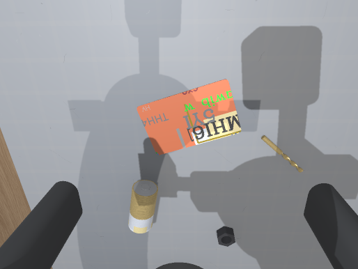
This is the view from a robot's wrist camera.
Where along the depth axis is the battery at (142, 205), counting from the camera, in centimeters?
23.9 centimeters, roughly.
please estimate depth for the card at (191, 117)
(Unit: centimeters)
It's about 22.1 centimeters away.
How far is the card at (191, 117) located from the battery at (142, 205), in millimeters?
It's about 99 millimeters.
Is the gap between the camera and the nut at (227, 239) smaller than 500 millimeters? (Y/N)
Y.
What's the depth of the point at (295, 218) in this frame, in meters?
Around 0.270 meters.
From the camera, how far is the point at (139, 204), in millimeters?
239 millimeters or so.
